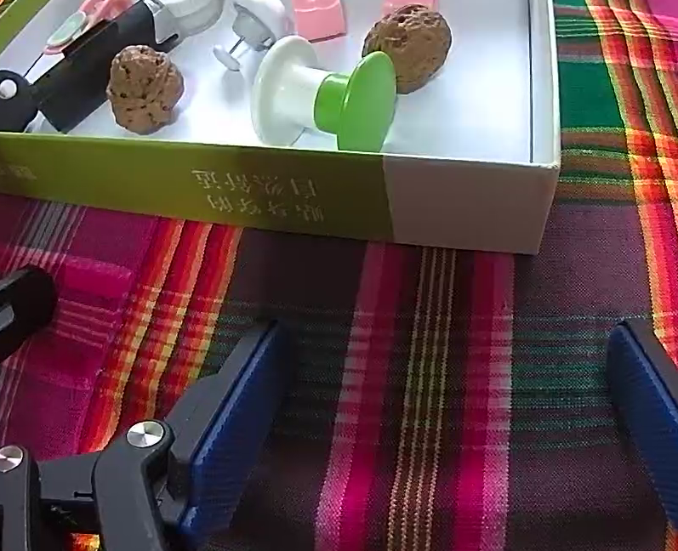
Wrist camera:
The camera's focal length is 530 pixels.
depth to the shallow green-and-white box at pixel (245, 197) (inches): 5
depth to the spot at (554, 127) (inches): 4
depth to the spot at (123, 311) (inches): 6
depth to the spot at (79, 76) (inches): 7
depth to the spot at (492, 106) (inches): 6
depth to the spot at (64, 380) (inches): 5
